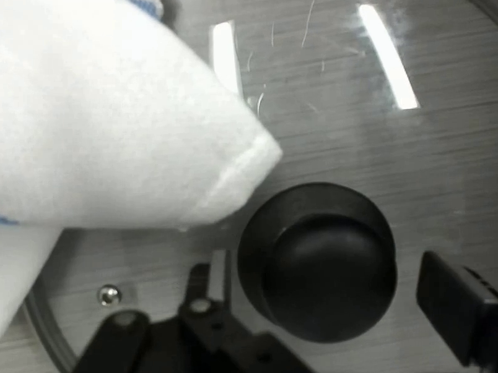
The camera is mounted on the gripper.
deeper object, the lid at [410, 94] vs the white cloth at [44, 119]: The lid.
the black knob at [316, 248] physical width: 5.1 cm.
